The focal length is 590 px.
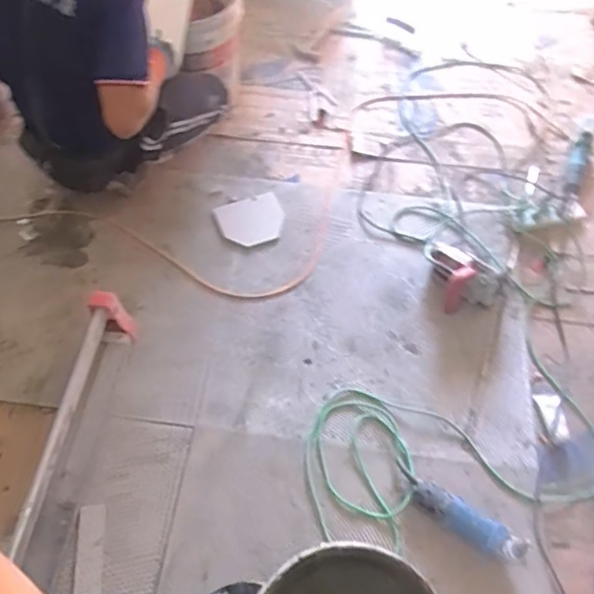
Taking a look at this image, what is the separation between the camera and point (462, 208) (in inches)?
63.74

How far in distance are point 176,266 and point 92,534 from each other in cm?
64.9

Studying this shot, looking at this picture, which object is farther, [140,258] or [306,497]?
[140,258]

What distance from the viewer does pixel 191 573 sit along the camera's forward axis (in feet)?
3.90

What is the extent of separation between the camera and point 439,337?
1.44 meters

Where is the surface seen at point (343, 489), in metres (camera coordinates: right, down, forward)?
(0.098, 0.411, 1.268)

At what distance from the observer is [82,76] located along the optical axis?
1216 millimetres

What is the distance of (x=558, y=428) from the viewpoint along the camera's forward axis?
4.347 feet

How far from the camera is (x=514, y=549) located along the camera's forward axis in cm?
113.6

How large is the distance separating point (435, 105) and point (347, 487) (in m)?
1.15

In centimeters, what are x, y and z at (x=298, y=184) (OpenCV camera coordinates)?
(0.6, -31.4, 166.0)

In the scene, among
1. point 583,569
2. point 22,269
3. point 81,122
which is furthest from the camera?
point 22,269

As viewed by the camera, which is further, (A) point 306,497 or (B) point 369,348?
(B) point 369,348

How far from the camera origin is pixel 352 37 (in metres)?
1.92

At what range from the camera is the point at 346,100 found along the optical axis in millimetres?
1798

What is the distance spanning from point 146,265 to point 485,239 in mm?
878

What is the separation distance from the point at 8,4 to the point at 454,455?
4.169 ft

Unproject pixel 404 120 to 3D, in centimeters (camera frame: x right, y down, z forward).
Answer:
(31.7, -51.9, 175.1)

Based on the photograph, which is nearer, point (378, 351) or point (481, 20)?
point (378, 351)

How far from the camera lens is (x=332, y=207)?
63.88 inches

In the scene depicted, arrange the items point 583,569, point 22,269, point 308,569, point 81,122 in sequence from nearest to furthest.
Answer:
point 308,569, point 583,569, point 81,122, point 22,269

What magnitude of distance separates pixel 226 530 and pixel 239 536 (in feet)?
0.10

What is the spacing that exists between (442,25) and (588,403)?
126.8cm
